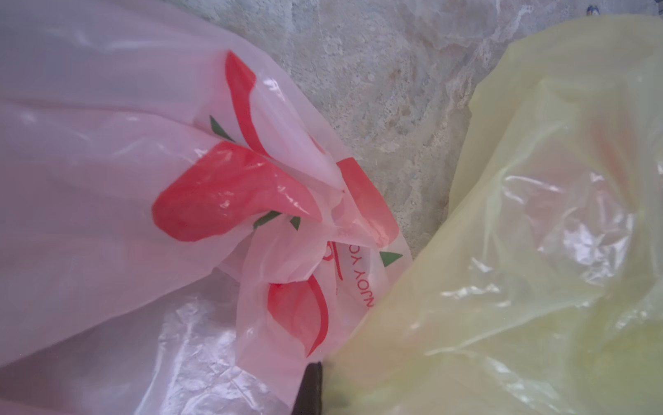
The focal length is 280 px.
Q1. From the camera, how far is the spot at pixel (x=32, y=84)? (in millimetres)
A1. 105 millimetres

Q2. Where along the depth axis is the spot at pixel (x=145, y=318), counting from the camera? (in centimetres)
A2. 11.5 centimetres

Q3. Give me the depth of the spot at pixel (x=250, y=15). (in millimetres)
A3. 146 millimetres

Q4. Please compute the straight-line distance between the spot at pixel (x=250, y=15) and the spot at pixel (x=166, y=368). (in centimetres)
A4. 16.4 centimetres

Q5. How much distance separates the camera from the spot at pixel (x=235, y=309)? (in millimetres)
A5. 135 millimetres

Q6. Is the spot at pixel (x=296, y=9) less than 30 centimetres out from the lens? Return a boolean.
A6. true

